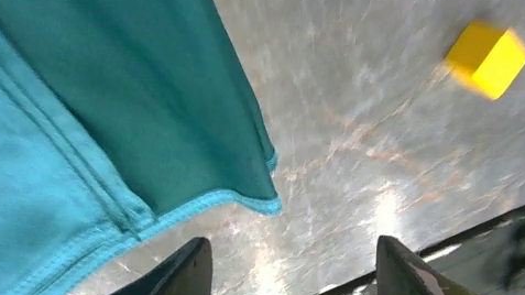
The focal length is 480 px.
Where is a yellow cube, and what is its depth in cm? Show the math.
Pixel: (490, 54)
Endpoints: (459, 36), (515, 77)
Size in pixels = sqrt((515 - 459)**2 + (77 - 36)**2) = 69 px
Physical size ~ 3.5 cm
Depth = focal length * physical size / size in pixels = 480 * 3.5 / 69 = 24.3 cm
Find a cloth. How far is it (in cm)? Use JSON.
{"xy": [45, 126], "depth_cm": 17.7}
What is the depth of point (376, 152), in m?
0.261
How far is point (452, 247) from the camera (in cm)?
32.9
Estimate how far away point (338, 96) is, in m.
0.234
